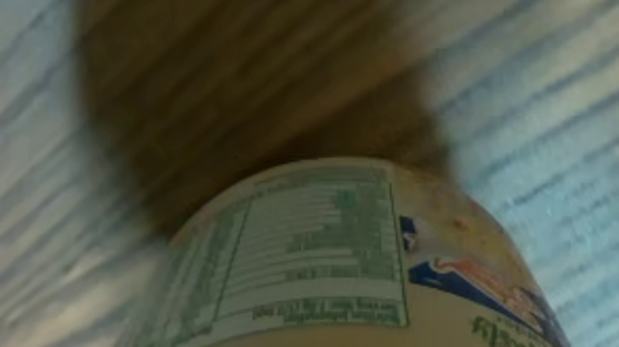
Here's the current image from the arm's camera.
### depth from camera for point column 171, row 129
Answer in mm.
124 millimeters

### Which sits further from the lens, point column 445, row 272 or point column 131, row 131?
point column 131, row 131

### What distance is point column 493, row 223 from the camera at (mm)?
109 millimeters

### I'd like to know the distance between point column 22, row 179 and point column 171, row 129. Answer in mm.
29 millimeters

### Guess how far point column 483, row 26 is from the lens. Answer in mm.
116 millimeters

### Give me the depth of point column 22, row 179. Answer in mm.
129 millimeters

